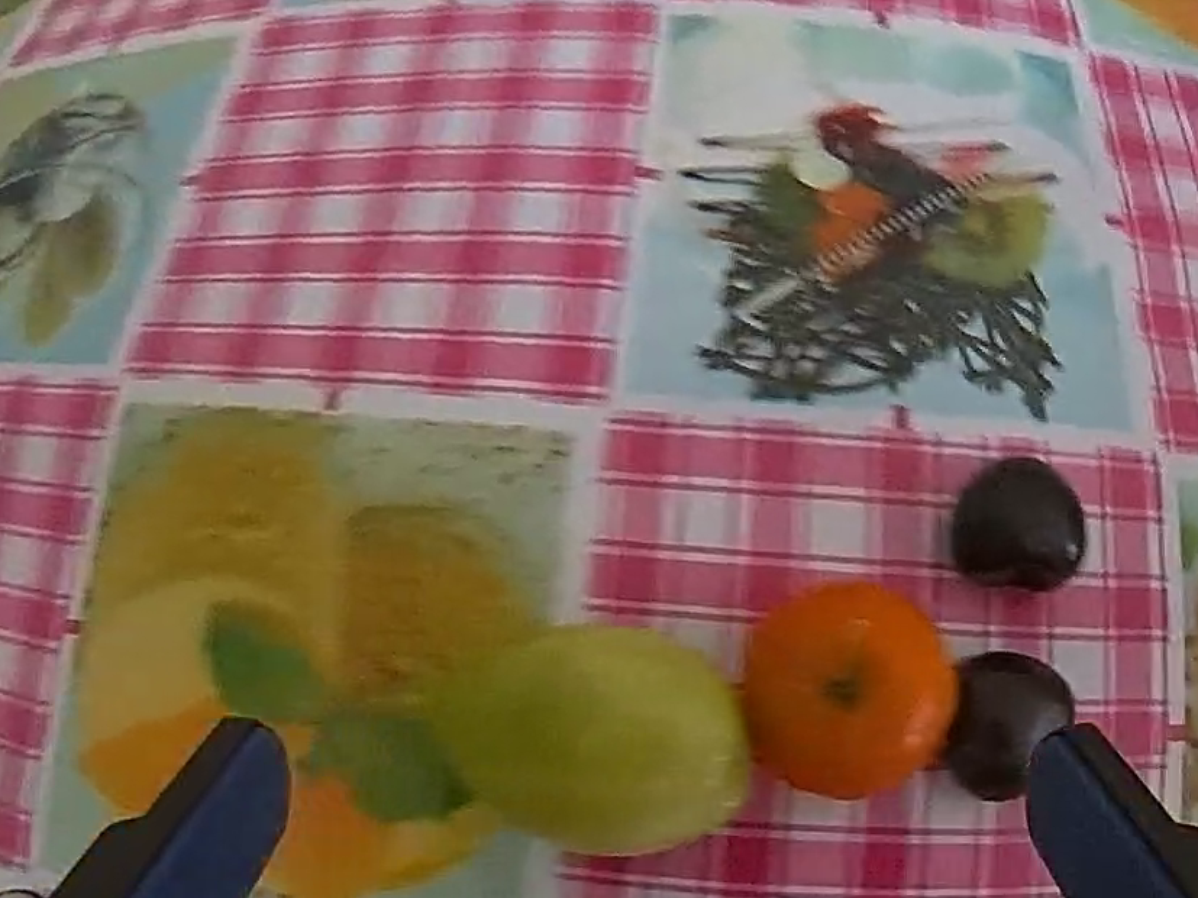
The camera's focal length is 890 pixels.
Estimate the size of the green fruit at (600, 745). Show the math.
True size ≈ 3.9 cm
Endpoints: (544, 632), (654, 851)
Size in pixels = √((654 - 544)² + (851 - 632)²) = 245 px
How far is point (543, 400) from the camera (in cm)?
18.3
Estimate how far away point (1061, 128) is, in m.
0.20
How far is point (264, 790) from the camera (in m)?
0.09
